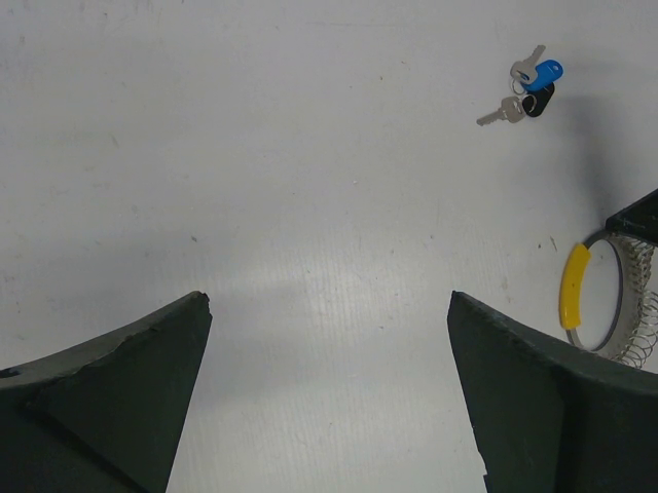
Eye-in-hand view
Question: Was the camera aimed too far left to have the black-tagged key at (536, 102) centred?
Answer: yes

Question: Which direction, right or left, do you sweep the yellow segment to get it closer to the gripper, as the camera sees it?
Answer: left

